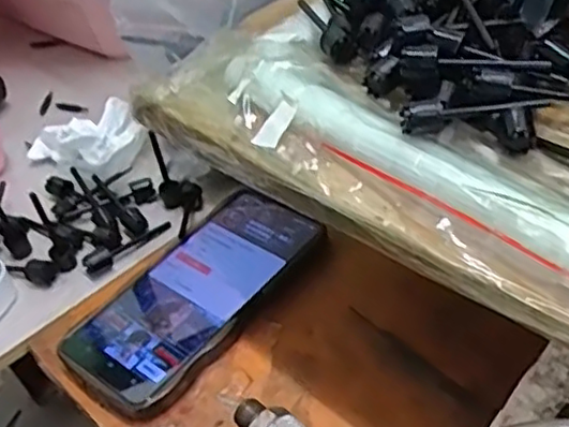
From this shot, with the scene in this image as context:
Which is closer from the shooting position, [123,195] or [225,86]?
[225,86]

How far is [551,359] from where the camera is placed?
32.1cm

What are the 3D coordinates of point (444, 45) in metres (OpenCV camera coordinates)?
(0.069, -0.073, 0.307)

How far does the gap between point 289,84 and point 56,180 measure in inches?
10.26

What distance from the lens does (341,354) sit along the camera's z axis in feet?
1.306

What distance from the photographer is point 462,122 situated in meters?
0.310

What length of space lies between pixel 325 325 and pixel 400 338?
4.5 centimetres

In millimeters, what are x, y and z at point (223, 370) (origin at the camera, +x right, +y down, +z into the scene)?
(-34, 88, 404)

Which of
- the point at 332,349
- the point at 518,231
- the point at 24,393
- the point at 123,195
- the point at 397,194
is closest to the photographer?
the point at 518,231

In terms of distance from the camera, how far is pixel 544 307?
9.49 inches

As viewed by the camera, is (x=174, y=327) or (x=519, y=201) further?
(x=174, y=327)

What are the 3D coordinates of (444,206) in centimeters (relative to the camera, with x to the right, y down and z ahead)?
(6.2, -0.3, 27.3)

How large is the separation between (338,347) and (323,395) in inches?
1.15

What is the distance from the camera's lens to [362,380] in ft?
1.265

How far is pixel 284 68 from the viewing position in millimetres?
346

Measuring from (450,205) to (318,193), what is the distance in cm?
6.0

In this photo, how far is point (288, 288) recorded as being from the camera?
1.427 ft

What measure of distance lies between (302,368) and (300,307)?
1.65 inches

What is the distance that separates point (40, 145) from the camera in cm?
56.7

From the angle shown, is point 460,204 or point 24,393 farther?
point 24,393

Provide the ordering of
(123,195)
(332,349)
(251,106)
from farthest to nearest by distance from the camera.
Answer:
(123,195), (332,349), (251,106)

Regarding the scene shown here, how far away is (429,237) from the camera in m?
0.272

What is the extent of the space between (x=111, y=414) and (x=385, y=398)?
0.149m
